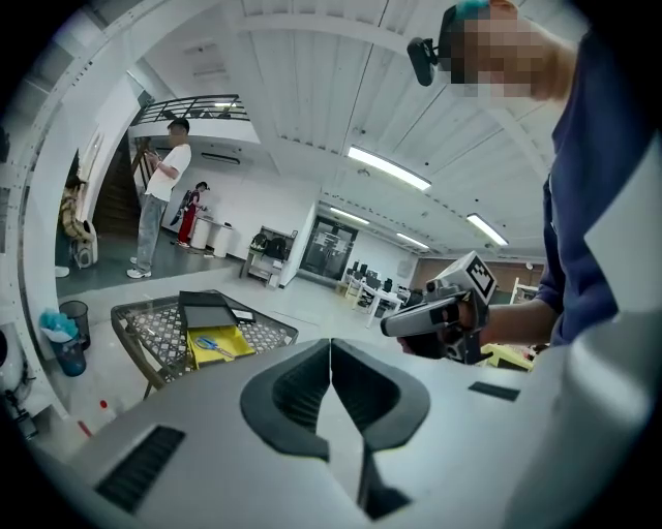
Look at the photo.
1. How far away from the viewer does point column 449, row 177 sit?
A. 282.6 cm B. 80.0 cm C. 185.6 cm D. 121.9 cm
C
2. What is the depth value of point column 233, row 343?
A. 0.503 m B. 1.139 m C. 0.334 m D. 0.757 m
A
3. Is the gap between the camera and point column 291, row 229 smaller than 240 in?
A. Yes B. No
A
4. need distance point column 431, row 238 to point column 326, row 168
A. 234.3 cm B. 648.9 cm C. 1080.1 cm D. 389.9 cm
D
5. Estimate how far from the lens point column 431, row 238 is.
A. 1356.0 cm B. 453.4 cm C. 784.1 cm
B
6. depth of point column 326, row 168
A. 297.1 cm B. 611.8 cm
A
